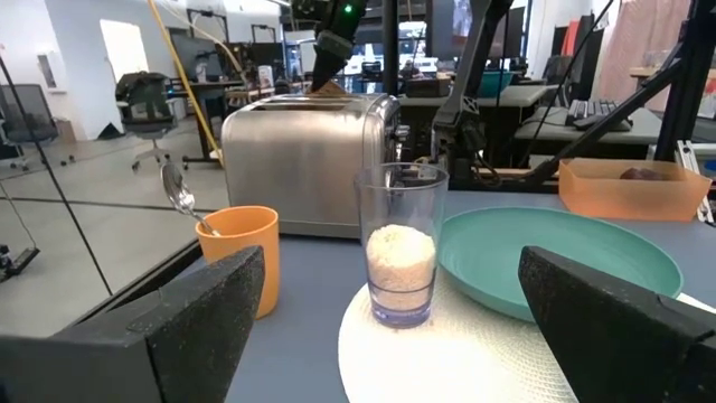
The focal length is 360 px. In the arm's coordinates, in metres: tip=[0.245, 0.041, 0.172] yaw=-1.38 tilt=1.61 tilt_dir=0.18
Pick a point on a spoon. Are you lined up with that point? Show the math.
Spoon: pixel (177, 191)
Spot straight below the gripper: below the picture
Offset right in the picture ~ -0.190 m
Offset up in the picture ~ 0.239 m
Picture right, in the arm's axes = (cos(yaw), sin(yaw)) = (cos(-1.38), sin(-1.38)) = (0.190, -0.982)
Picture up, in the arm's axes = (-sin(yaw), cos(yaw)) = (0.982, 0.190)
Move = offset right * picture right + offset up * picture up = -0.190 * (0.190, -0.982) + 0.239 * (0.982, 0.190) = (0.199, 0.232) m
Goal = tip + move = (0.245, 0.041) + (0.199, 0.232) = (0.444, 0.273) m
Length of the move = sqrt(0.199**2 + 0.232**2) = 0.306 m
Lined up (within 0.02 m)? 0.306 >= 0.02, so no
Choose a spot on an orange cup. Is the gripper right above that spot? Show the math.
Orange cup: pixel (252, 219)
Spot straight below the gripper: below the picture
Offset right in the picture ~ -0.135 m
Offset up in the picture ~ 0.283 m
Picture right, in the arm's axes = (cos(yaw), sin(yaw)) = (cos(-1.38), sin(-1.38)) = (0.190, -0.982)
Picture up, in the arm's axes = (-sin(yaw), cos(yaw)) = (0.982, 0.190)
Move = offset right * picture right + offset up * picture up = -0.135 * (0.190, -0.982) + 0.283 * (0.982, 0.190) = (0.252, 0.186) m
Goal = tip + move = (0.245, 0.041) + (0.252, 0.186) = (0.497, 0.227) m
Length of the move = sqrt(0.252**2 + 0.186**2) = 0.313 m
Lined up (within 0.02 m)? 0.313 >= 0.02, so no
